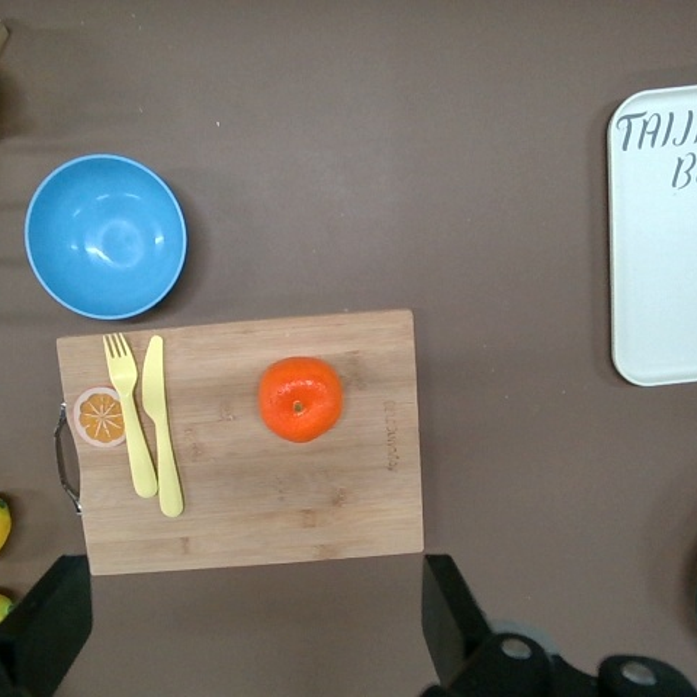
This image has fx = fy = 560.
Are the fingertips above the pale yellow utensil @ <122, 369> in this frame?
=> No.
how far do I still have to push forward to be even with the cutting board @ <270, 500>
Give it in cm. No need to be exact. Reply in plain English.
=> 37 cm ahead.
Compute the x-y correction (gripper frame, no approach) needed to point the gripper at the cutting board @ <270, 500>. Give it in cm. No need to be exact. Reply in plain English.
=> In the end effector's frame, pointing the fingers straight at the cutting board @ <270, 500> calls for a shift of 1 cm to the left and 11 cm down.
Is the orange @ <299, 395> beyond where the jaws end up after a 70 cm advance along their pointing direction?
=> no
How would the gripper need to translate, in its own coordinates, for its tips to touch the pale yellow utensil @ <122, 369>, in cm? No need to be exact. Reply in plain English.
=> The move is 15 cm to the left, 2 cm up and 36 cm forward.
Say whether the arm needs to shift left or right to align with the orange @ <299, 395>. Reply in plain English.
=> Right, no doubt.
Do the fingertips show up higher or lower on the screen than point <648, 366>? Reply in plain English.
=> In the shot, the fingertips appear lower than point <648, 366>.
